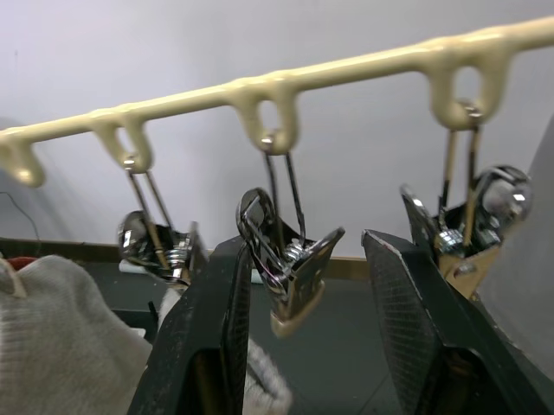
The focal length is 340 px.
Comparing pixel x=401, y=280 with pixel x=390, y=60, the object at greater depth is pixel x=390, y=60.
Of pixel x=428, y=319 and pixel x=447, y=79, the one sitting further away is pixel x=447, y=79.
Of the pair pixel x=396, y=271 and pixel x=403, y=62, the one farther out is pixel x=403, y=62.
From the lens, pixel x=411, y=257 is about 3.1 inches away.
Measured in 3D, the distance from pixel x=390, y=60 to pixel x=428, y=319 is 3.1 inches.
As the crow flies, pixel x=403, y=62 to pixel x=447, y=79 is 0.6 inches.
